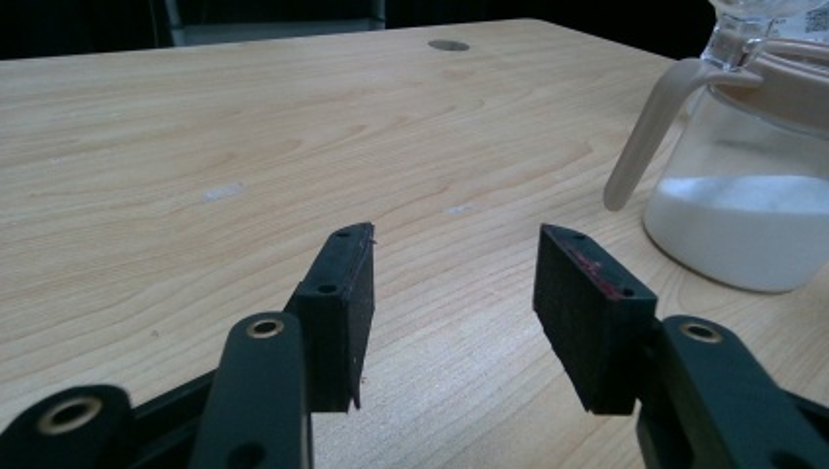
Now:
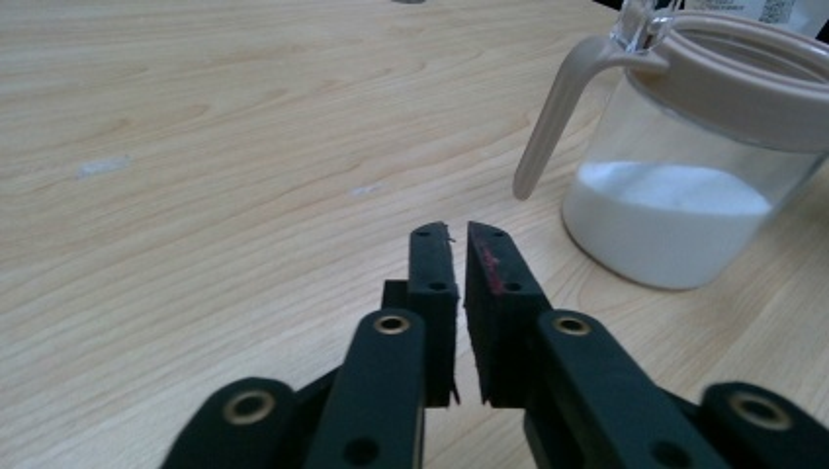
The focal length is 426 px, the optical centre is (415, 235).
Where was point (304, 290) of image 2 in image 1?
[426, 295]
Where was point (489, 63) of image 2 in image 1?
[542, 99]
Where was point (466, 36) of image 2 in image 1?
[514, 76]
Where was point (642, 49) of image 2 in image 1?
[736, 67]
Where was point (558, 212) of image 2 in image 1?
[639, 225]
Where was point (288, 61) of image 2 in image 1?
[361, 102]
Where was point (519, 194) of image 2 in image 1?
[610, 206]
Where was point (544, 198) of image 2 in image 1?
[624, 213]
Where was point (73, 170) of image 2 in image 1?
[198, 196]
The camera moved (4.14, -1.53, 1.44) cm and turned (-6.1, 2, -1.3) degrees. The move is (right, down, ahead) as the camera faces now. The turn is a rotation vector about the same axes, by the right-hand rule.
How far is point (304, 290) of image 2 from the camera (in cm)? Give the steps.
Match in image 1: (426, 295)
Lens distortion: small
Without the rotation = (426, 295) rotated by (6.1, -2, 1.3) degrees = (410, 249)
Disparity in x = 410 − 304 = 106 px
Pixels from centre = 410 − 415 = -5 px
Depth = (focal length × move right − pixels from centre × move ahead) / disparity = (426 × 4.14 − (-5) × 1.44) / 106 = (1763.64 − (-7.2)) / 106 = 1770.84 / 106 = 16.7 cm
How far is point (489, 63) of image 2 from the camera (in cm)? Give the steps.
Match in image 1: (542, 99)
Lens distortion: small
Without the rotation = (542, 99) rotated by (6.1, -2, 1.3) degrees = (534, 52)
Disparity in x = 534 − 489 = 45 px
Pixels from centre = 534 − 415 = 119 px
Depth = (focal length × move right − pixels from centre × move ahead) / disparity = (426 × 4.14 − 119 × 1.44) / 45 = (1763.64 − 171.36) / 45 = 1592.28 / 45 = 35.4 cm
